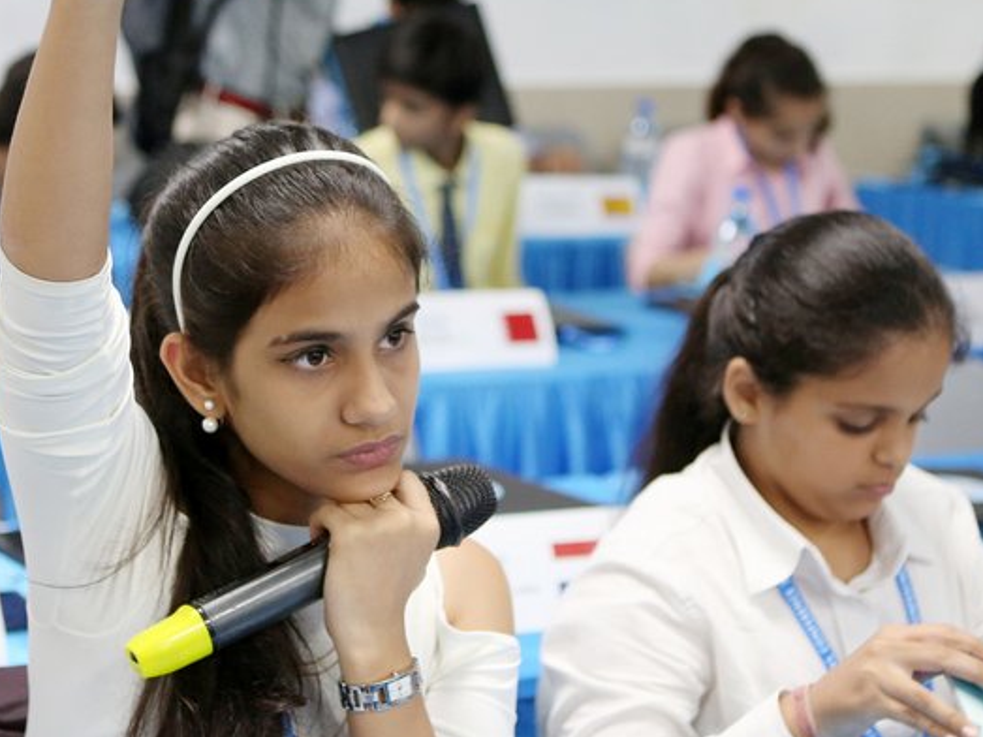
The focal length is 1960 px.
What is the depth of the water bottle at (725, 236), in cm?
459.8
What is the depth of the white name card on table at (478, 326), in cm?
372.5
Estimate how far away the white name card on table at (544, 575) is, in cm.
226.2
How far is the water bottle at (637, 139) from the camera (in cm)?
746.1
